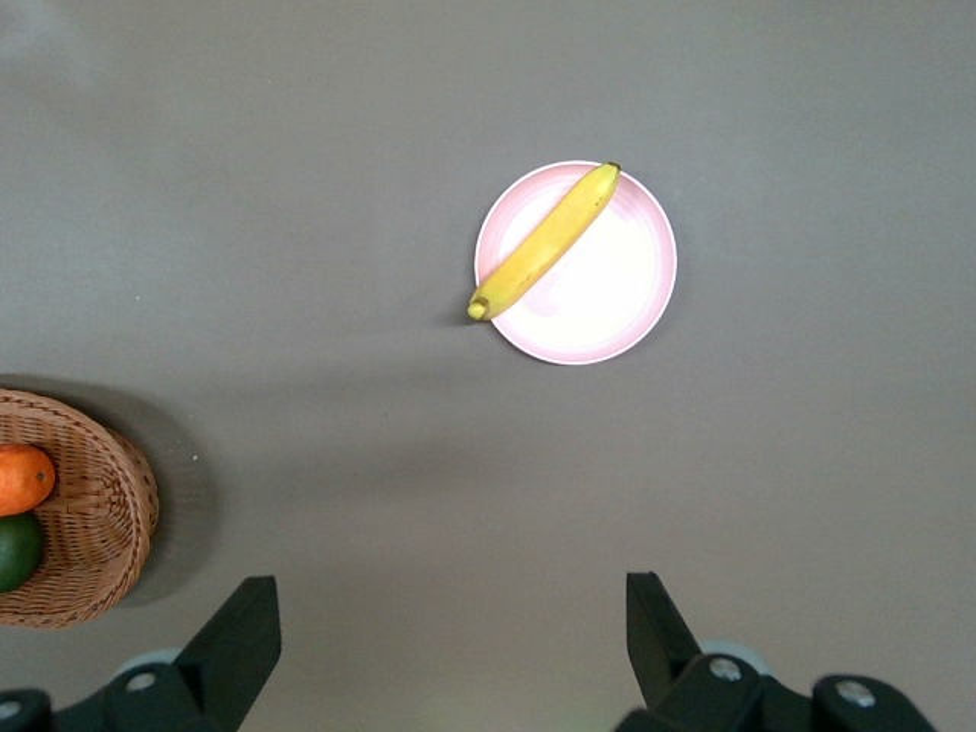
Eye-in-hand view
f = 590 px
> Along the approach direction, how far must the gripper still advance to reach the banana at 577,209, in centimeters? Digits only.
40
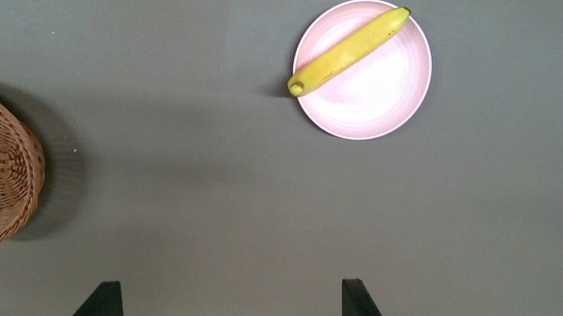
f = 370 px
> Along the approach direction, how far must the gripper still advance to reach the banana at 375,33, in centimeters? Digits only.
35
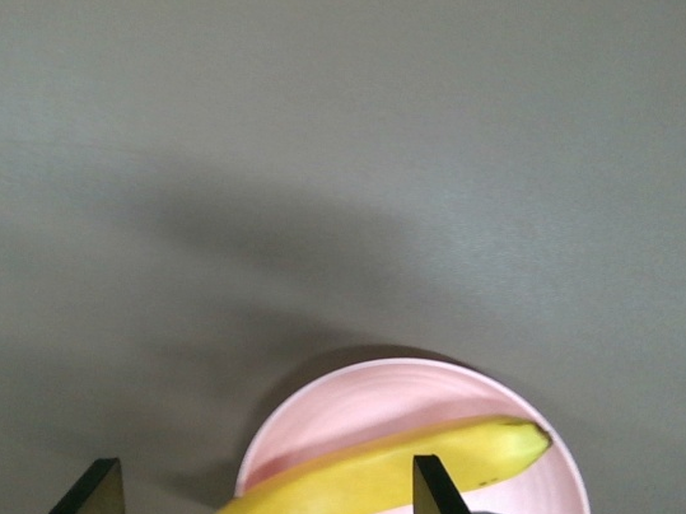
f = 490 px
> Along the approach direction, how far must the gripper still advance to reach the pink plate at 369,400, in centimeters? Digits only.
13
